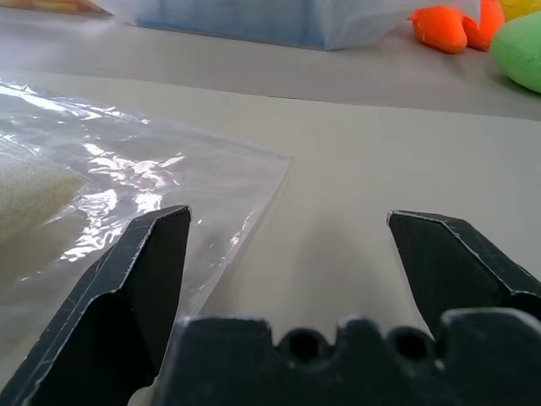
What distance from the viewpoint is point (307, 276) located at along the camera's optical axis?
10.3cm

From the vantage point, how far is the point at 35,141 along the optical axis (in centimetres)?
14.5

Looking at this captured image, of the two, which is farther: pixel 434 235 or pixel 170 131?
pixel 170 131

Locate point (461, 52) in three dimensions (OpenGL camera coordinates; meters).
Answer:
(0.184, 0.142, -0.311)

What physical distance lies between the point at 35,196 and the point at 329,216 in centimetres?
9.7

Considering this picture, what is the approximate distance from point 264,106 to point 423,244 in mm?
134

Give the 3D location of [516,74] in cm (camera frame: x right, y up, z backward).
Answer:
(16.8, 8.7, -22.3)

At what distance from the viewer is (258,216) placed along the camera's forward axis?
0.408 feet

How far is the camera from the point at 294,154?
0.155 meters

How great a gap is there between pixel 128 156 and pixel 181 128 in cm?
3.1

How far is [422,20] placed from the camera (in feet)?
0.996

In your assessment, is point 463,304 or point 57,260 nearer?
point 463,304

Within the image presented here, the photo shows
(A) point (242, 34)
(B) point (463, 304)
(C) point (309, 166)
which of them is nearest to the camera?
(B) point (463, 304)

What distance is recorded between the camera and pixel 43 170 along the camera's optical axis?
4.29 inches

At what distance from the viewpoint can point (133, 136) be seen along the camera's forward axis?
154 mm

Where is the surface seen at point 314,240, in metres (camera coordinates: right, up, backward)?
(0.016, -0.013, -0.114)

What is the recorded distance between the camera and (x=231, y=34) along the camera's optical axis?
0.881 ft

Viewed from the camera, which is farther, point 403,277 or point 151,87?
point 151,87

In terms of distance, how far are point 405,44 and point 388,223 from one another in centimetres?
28.2

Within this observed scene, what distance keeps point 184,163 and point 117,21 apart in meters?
0.231

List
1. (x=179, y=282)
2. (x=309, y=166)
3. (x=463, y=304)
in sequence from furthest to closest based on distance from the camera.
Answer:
1. (x=309, y=166)
2. (x=179, y=282)
3. (x=463, y=304)

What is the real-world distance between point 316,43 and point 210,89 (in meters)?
0.119

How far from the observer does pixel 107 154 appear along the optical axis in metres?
0.143
